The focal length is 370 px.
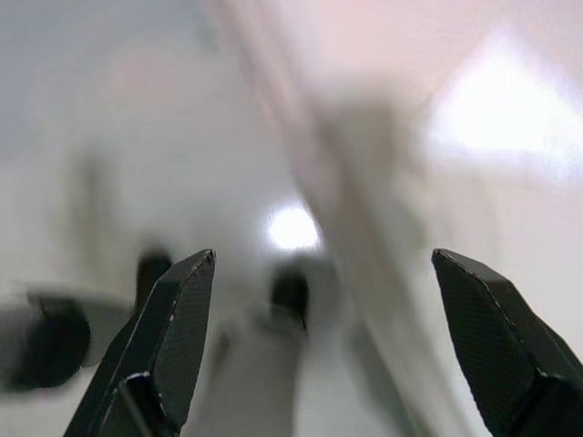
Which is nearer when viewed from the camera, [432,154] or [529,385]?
[529,385]

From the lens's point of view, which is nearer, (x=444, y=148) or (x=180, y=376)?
(x=180, y=376)

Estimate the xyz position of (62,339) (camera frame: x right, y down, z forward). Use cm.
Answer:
(-25.2, 13.8, 40.5)

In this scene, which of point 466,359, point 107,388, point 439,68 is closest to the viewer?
point 107,388

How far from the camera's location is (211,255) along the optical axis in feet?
0.371

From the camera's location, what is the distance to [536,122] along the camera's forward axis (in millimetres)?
171

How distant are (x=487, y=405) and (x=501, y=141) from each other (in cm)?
13.0

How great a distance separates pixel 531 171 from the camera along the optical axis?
17.2cm

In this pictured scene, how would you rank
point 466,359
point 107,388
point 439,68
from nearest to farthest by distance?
point 107,388
point 466,359
point 439,68

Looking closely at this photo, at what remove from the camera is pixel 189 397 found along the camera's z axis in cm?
8.2

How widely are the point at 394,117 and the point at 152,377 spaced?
151 millimetres

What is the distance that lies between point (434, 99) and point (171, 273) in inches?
5.54

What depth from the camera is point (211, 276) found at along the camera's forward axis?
0.110m

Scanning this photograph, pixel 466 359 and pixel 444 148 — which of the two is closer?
pixel 466 359

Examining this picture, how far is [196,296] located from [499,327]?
0.225 feet

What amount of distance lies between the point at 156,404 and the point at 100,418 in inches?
0.41

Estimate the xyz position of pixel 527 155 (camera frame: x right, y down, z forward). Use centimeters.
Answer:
(11.0, -2.7, 17.2)

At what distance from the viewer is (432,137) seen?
17.2 centimetres

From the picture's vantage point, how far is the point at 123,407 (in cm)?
6.4

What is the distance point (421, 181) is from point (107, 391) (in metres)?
0.153

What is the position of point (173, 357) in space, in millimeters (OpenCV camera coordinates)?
(-24, 29, 74)

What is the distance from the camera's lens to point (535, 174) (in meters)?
0.172

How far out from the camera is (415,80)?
0.170 meters
